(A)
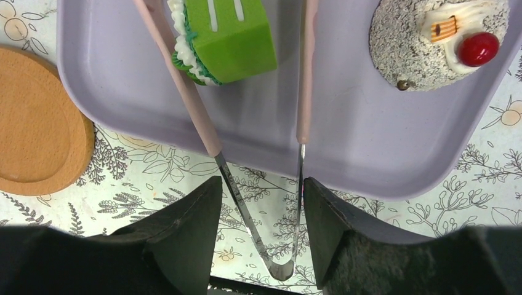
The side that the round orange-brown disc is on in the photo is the left.
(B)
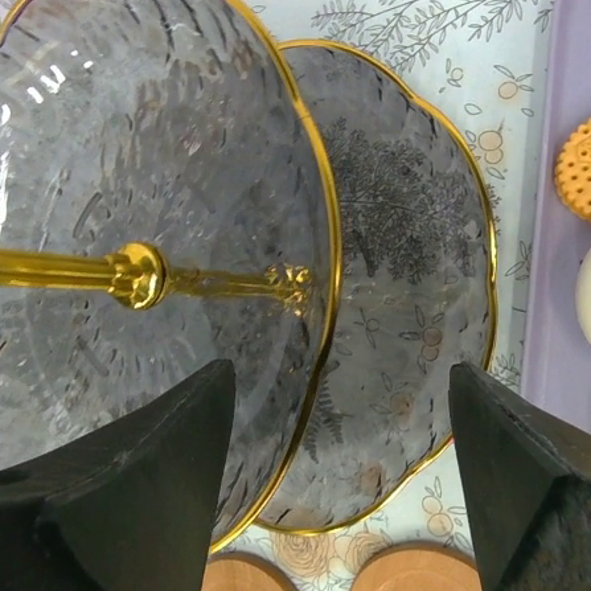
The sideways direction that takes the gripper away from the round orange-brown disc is left.
